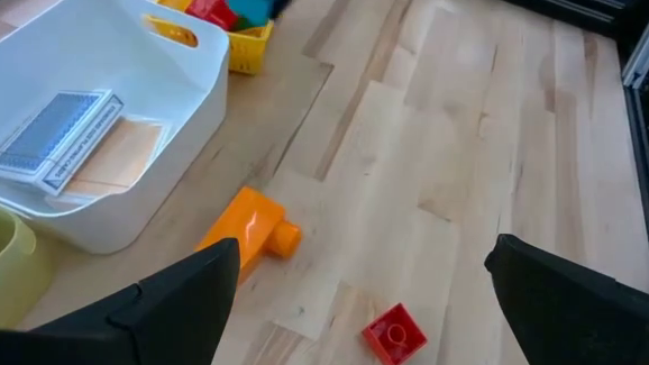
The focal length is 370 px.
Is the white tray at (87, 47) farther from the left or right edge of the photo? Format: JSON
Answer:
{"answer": "right"}
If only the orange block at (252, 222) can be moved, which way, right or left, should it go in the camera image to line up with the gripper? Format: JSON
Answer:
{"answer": "right"}
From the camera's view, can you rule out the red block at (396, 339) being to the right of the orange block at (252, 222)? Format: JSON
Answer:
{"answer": "no"}
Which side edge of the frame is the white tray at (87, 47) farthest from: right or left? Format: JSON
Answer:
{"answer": "right"}
